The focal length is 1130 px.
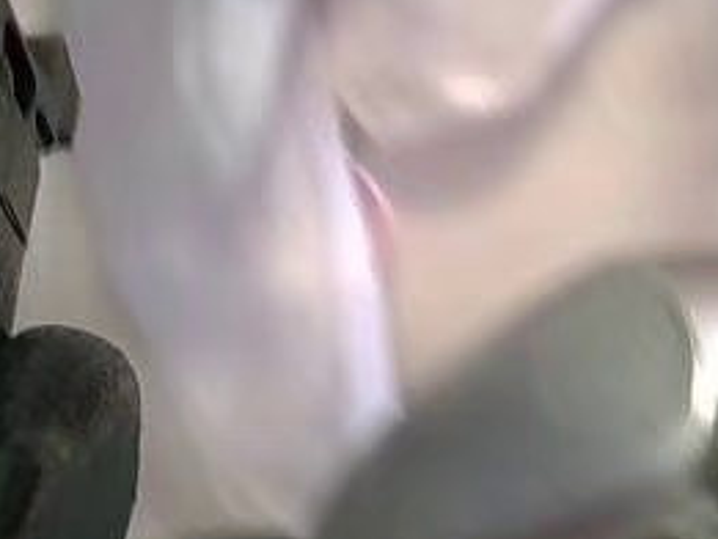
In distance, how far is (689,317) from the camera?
299 millimetres

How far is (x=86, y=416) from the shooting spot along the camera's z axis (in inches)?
3.00

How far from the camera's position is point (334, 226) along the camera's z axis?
49.8 centimetres

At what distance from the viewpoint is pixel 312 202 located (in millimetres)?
480

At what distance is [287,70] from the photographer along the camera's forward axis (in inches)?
16.36

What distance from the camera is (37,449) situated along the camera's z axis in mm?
71

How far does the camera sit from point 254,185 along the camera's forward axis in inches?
18.00
